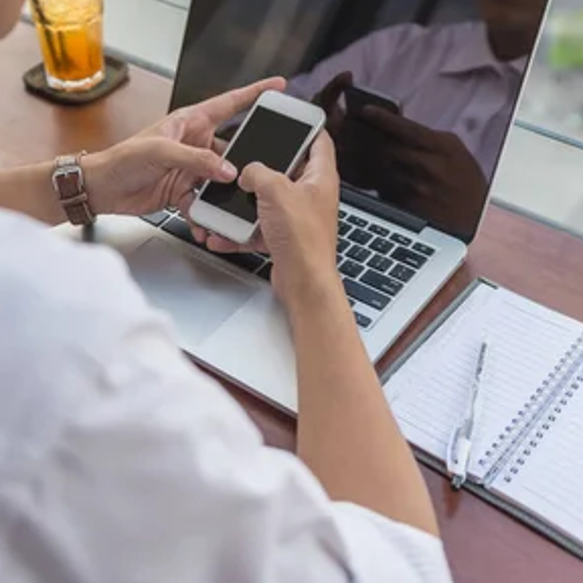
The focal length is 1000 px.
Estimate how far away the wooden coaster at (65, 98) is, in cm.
100.8
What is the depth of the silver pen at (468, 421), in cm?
59.4
